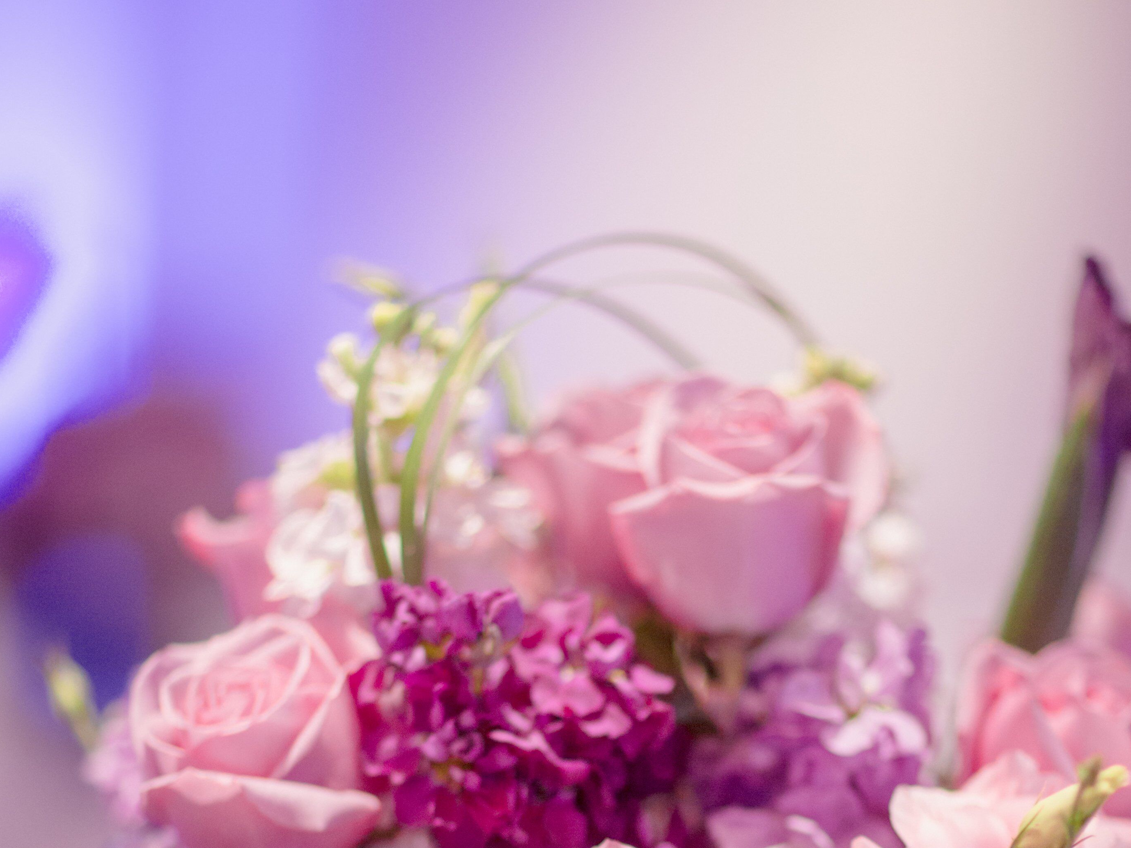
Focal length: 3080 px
### Estimate depth: the open pink rose at <706, 496>.
Options: 1.073 m | 1.550 m | 0.742 m
0.742 m

### At what distance from the camera does the point at <677, 461> appear?
Options: 2.211 m | 1.547 m | 0.757 m | 1.082 m
0.757 m

### Next, the distance between the point at <677, 461> and the open pink rose at <706, 496>.
Options: 0.002 m | 0.019 m | 0.009 m | 0.004 m
0.019 m

### What's the range from the camera to the point at <483, 649>?
Options: 0.719 m | 1.526 m
0.719 m

### the depth at the point at <1005, 686>?
Options: 0.255 m | 0.148 m | 0.441 m | 0.762 m
0.762 m

### Between the point at <483, 649> and the point at <805, 709>, how far is it?
Options: 0.057 m | 0.085 m
0.085 m

### Please tell me the depth of the point at <805, 709> as seen from the camera.
Options: 0.509 m | 0.754 m
0.754 m

